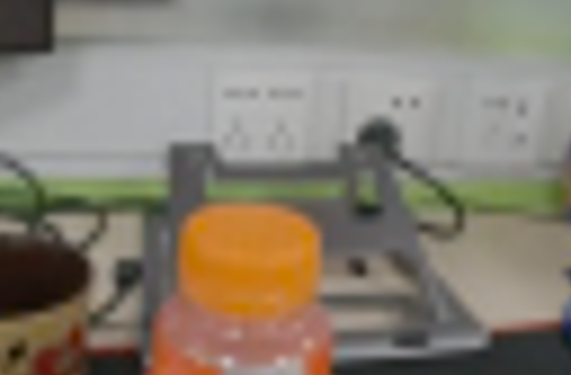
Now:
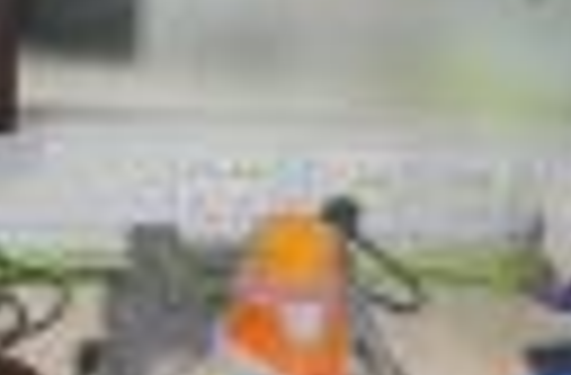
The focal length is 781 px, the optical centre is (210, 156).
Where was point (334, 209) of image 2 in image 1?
[371, 131]
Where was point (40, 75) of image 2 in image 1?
[76, 10]
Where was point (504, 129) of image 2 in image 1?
[536, 58]
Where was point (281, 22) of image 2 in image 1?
out of view
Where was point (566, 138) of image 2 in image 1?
out of view
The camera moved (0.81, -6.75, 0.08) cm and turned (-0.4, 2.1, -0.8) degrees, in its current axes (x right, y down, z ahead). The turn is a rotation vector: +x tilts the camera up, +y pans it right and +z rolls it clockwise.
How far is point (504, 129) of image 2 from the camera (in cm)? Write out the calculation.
Same point in image 1: (536, 58)
Lens distortion: too large to triangulate
Depth: about 70.3 cm
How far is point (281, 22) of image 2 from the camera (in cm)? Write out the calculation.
Same point in image 1: out of view, so can't triangulate
Depth: about 65.1 cm
